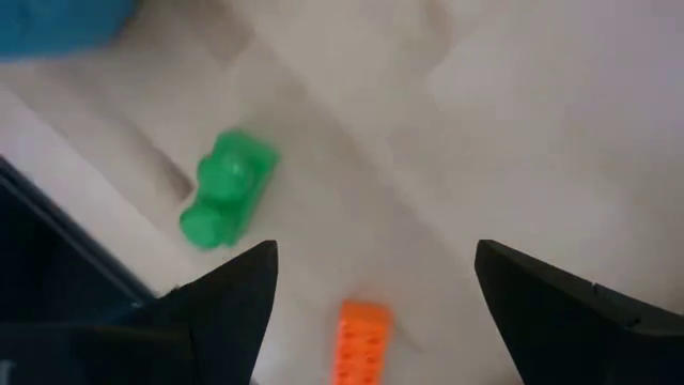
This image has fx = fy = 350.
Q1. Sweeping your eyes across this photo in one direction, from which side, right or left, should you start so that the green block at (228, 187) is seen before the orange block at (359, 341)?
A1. left

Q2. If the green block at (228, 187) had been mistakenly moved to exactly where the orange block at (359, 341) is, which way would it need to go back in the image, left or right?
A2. left

